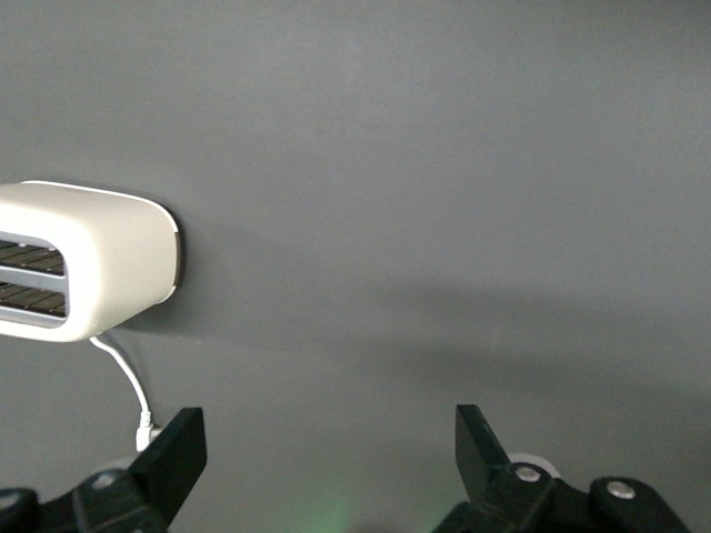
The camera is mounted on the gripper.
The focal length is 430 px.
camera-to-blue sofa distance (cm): not in view
